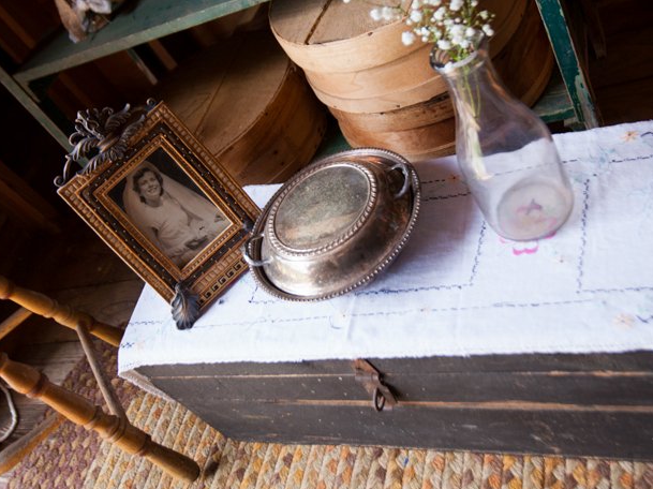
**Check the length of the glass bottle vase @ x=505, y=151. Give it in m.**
0.232

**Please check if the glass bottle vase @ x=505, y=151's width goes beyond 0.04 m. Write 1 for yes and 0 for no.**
1

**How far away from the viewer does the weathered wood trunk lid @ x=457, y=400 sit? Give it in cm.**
113.2

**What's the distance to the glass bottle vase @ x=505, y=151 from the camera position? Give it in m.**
1.071

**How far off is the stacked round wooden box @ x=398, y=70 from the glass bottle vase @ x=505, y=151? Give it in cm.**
35.3

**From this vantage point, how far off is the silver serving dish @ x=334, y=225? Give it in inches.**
44.2

